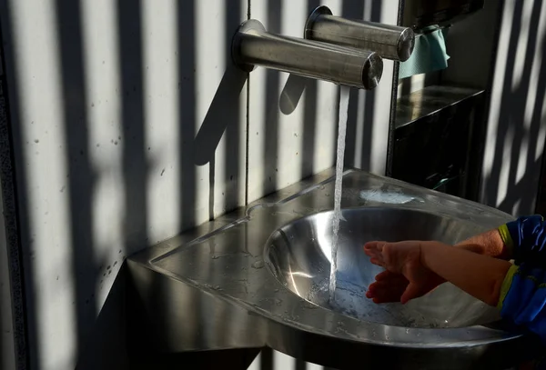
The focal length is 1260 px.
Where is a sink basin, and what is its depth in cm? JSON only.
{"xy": [358, 271], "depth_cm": 198.8}
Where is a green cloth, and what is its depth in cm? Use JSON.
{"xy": [426, 55], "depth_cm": 250.3}
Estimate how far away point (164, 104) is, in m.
1.76
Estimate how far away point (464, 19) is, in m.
2.60
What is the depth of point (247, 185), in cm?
196.0
